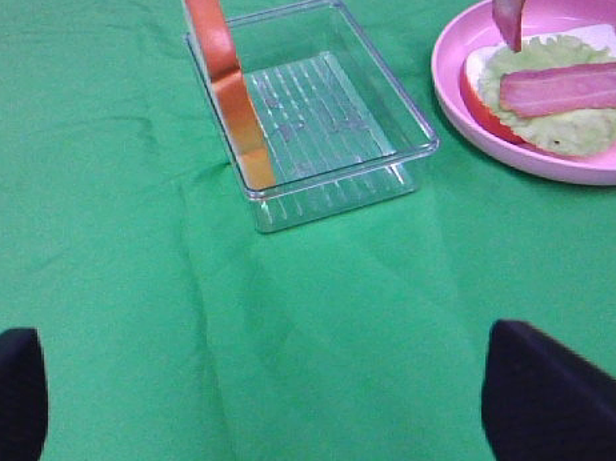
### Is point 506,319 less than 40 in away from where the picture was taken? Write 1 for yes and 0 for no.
1

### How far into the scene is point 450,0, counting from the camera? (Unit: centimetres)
61.5 cm

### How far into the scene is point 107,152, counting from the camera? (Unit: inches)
19.7 in

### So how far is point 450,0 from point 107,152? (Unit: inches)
13.6 in

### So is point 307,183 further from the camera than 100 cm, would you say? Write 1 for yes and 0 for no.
0

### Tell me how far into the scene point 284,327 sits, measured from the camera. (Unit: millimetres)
406 mm

